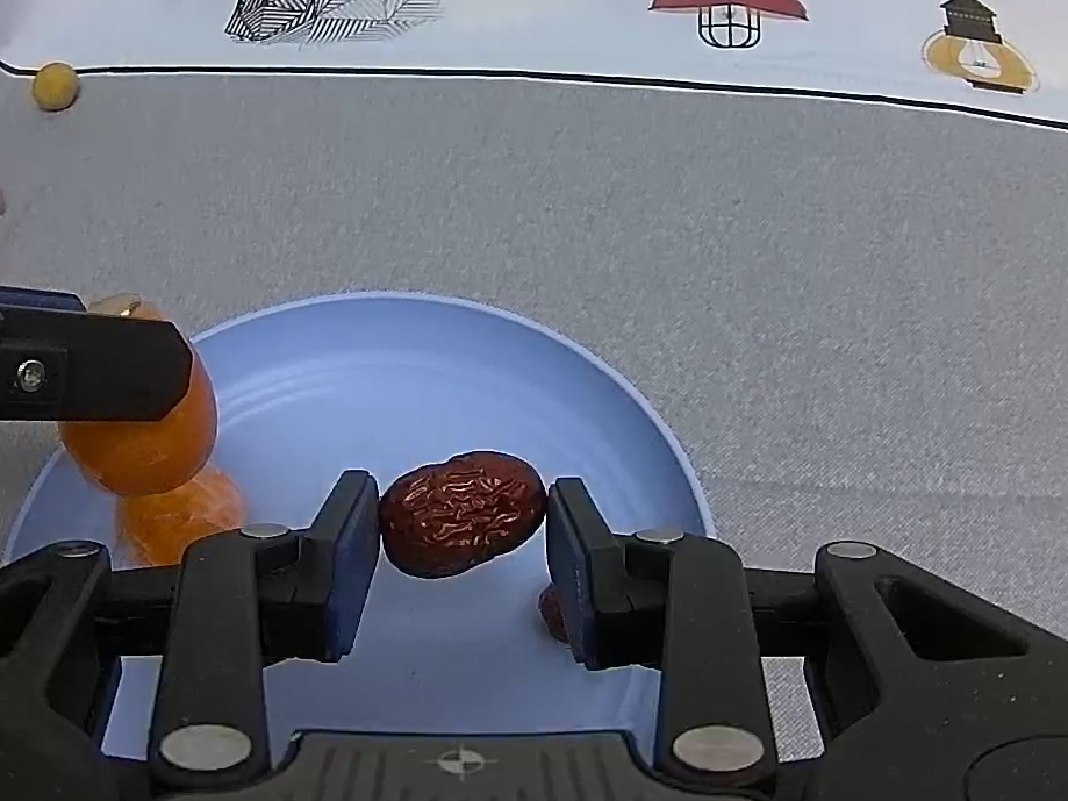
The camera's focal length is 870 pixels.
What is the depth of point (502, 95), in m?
0.39
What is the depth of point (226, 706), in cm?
6.3
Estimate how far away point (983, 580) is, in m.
0.21
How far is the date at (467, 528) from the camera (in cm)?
14.9
